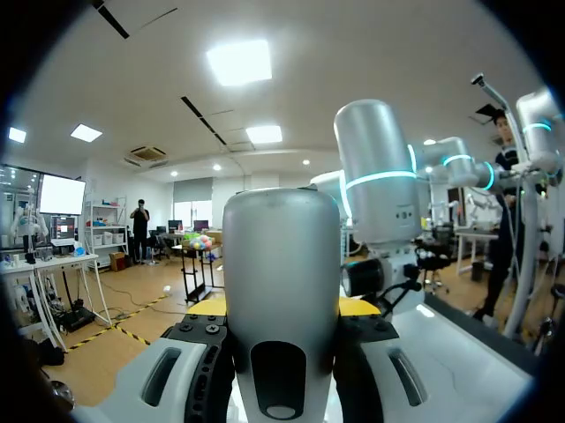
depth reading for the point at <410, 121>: 2.34 meters
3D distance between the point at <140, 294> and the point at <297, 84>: 3.55 meters
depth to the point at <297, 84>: 1.84 meters
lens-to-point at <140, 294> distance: 1.93 meters
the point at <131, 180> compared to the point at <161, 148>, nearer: the point at <161, 148>
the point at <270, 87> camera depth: 1.88 meters
